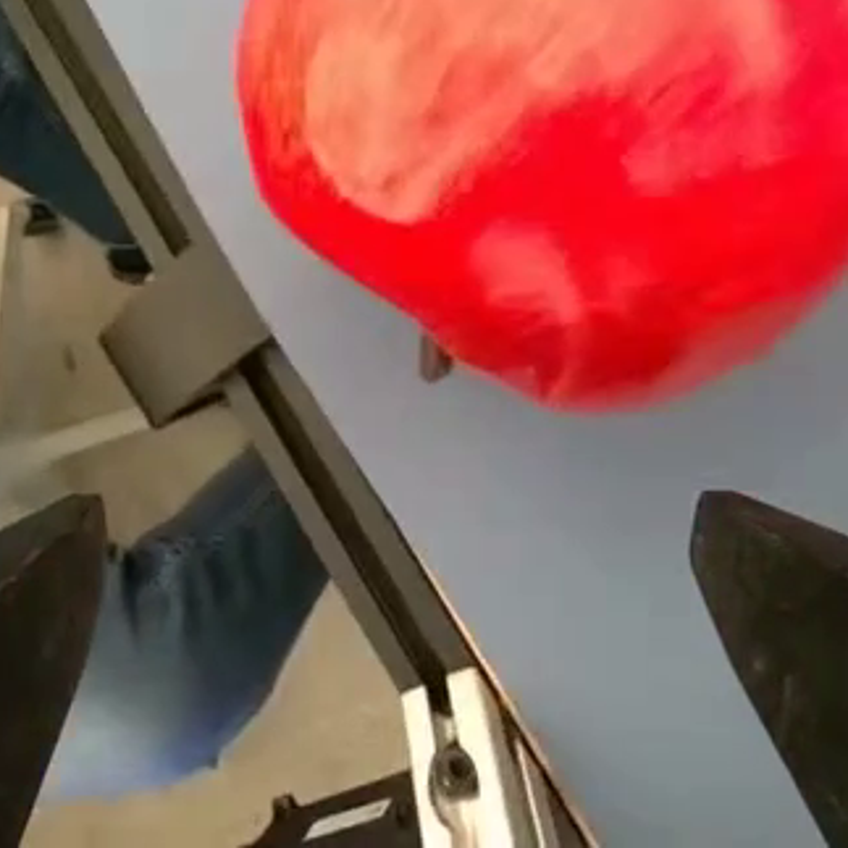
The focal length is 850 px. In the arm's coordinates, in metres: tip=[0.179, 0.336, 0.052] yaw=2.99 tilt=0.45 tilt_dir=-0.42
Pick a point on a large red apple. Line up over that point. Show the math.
Large red apple: at (594, 98)
Going straight down, the gripper lands at: (498, 417)
Error right in the picture: about 0.021 m
Error up in the picture: about 0.052 m
Picture right, in the arm's axes = (cos(yaw), sin(yaw)) = (cos(2.99), sin(2.99)) = (-0.989, 0.151)
Picture up, in the arm's axes = (-sin(yaw), cos(yaw)) = (-0.151, -0.989)
Move = error right * picture right + error up * picture up = 0.021 * (-0.989, 0.151) + 0.052 * (-0.151, -0.989) = (-0.029, -0.048) m
New position = tip + move = (0.179, 0.336) + (-0.029, -0.048) = (0.150, 0.288) m
Length of the move = sqrt((-0.029)^2 + (-0.048)^2) = 0.056 m
Lined up before moving (within 0.02 m)? 0.056 >= 0.02, so no
